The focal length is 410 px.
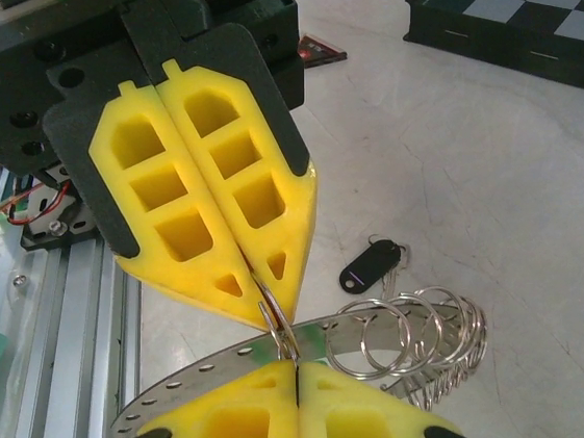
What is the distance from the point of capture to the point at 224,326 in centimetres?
27.2

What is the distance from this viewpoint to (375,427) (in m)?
0.07

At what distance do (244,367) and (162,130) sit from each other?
64 millimetres

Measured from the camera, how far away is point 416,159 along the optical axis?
0.34 metres

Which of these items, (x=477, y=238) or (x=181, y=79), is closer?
(x=181, y=79)

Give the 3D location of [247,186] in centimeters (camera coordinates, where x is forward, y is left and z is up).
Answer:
(9.5, 1.0, 0.7)

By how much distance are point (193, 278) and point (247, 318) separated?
0.050 ft

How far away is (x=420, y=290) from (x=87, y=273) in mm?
249

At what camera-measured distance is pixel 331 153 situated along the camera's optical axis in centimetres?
35.3

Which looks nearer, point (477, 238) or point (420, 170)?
point (477, 238)

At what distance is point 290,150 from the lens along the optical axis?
0.316 ft

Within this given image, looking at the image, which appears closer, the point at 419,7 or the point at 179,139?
the point at 179,139

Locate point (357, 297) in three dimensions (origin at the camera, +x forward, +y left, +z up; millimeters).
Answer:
(271, -44, -52)

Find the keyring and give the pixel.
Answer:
(288, 340)

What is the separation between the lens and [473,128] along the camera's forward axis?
0.35 m

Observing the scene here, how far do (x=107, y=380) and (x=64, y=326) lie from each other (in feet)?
0.20

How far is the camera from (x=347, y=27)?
1.541 feet

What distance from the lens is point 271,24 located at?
0.13 meters
